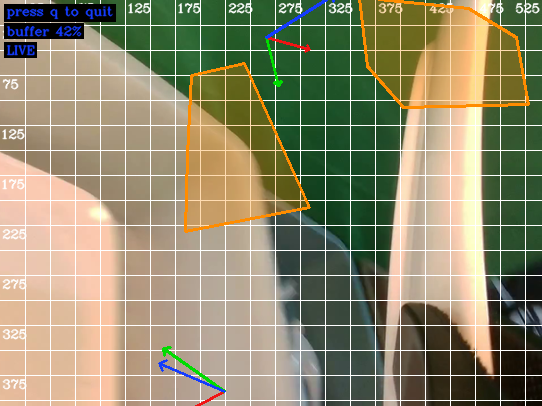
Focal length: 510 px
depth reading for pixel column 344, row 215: 24.3 in
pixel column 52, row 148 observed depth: 16.7 in
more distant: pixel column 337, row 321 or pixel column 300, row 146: Pixel column 337, row 321
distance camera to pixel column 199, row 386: 15.9 in
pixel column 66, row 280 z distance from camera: 15.4 in
